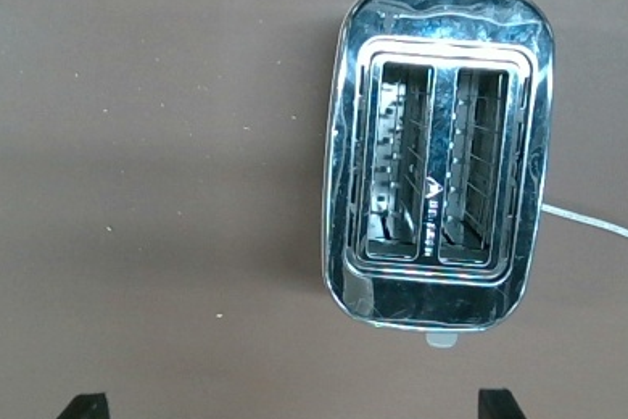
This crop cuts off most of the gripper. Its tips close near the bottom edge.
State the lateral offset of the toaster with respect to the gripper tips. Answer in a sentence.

That's 0.088 m right.

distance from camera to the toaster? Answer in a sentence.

The toaster sits about 0.435 m away.

